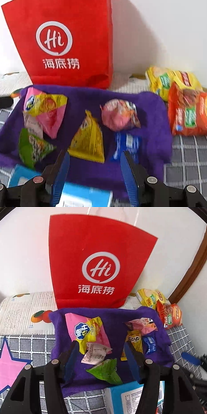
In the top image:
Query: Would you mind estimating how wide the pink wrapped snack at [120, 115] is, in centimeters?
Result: Around 6.6 centimeters
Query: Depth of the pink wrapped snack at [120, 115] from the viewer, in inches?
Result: Around 9.6 inches
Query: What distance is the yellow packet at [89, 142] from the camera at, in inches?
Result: Around 9.1 inches
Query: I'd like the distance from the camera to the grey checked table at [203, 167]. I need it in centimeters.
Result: Around 20.7 centimeters
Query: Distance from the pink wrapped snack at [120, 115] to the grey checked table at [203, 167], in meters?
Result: Around 0.216 meters
